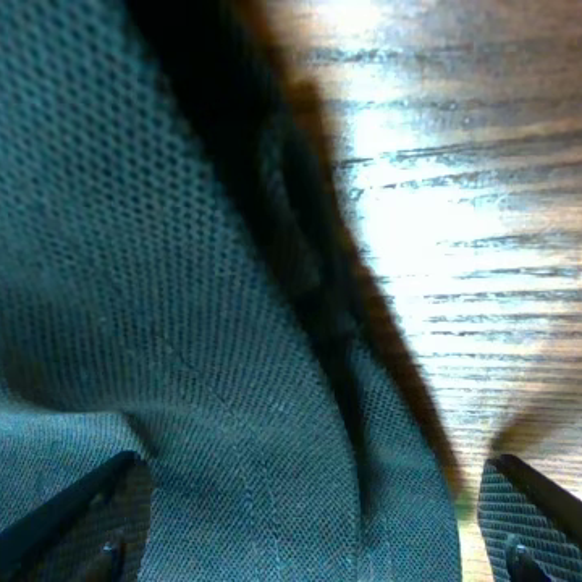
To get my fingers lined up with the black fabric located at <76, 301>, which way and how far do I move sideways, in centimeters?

Just about 3.3 cm left.

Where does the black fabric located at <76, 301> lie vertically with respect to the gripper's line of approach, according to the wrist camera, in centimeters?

The black fabric located at <76, 301> is 3.9 cm up.

